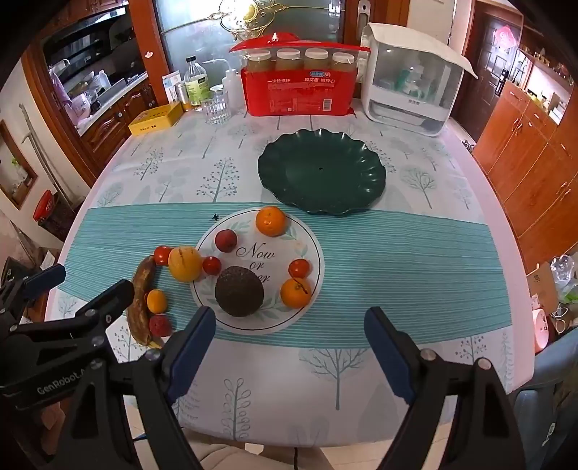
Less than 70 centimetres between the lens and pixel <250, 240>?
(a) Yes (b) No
a

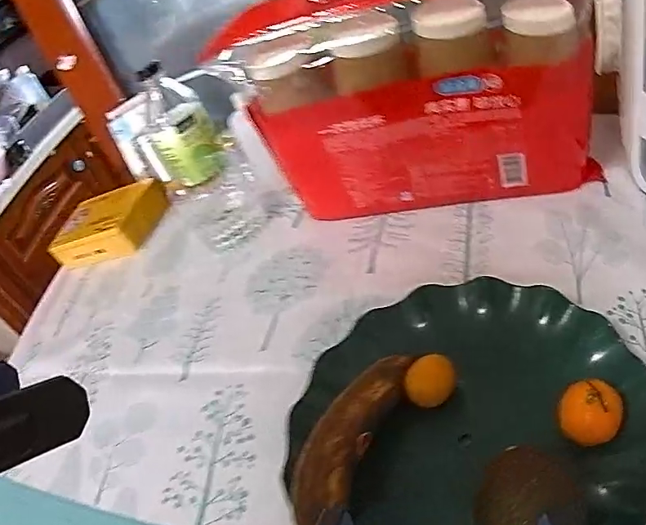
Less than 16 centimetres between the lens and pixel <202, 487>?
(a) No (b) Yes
a

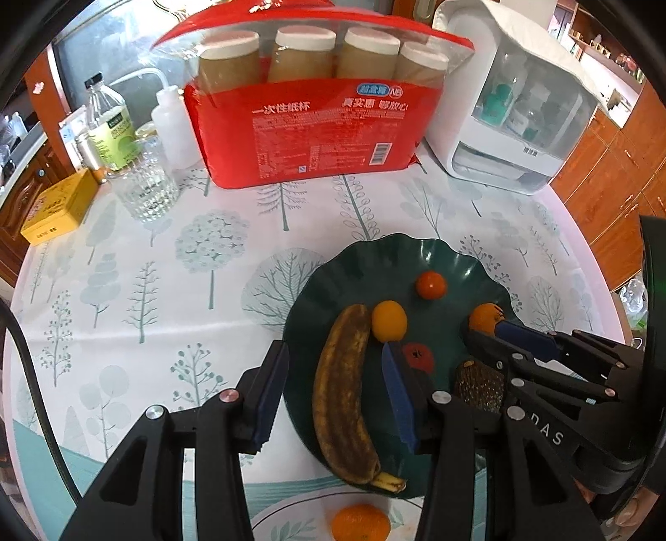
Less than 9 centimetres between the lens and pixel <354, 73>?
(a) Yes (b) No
b

